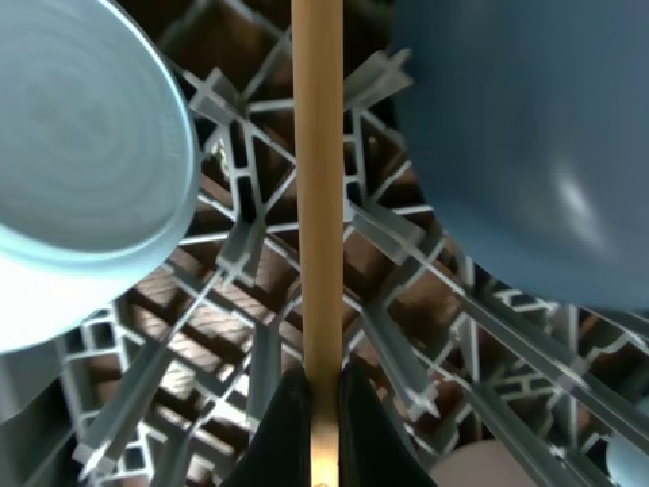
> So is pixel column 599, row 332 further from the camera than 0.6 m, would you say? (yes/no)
No.
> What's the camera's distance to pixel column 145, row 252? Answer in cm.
12.6
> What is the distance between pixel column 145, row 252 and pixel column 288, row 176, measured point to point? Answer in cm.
8.9
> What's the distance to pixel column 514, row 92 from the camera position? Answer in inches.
4.8
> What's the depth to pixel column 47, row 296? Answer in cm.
11.2
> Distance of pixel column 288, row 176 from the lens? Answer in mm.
200
